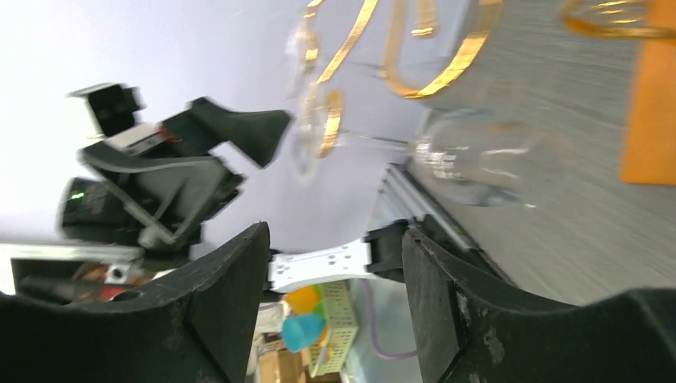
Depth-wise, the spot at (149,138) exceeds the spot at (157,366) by 252 mm.
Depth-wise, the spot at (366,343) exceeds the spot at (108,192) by 517 mm.
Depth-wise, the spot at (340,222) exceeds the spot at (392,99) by 120 mm.
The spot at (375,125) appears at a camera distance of 786 mm.
